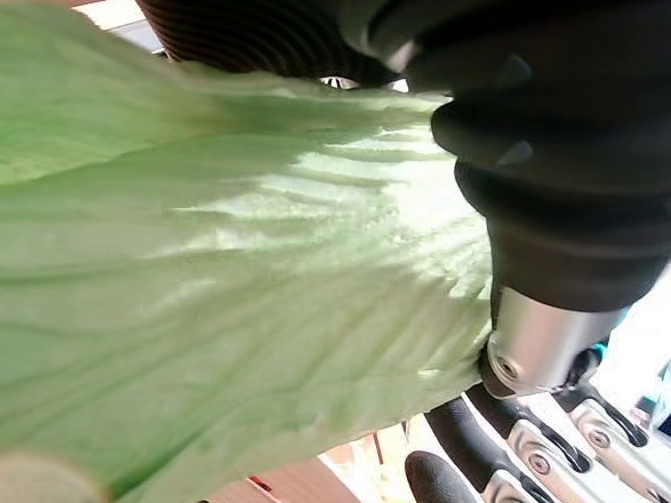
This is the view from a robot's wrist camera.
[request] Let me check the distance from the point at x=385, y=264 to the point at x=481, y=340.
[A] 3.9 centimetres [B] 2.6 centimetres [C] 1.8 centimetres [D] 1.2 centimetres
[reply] [A] 3.9 centimetres
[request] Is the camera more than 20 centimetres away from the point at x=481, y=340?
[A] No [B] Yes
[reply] [A] No
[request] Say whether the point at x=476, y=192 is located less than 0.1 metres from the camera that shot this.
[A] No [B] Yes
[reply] [B] Yes
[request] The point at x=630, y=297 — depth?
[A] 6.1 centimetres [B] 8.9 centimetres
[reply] [A] 6.1 centimetres
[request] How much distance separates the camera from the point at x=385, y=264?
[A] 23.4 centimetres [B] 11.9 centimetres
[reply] [B] 11.9 centimetres
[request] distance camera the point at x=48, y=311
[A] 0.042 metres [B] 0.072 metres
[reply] [B] 0.072 metres
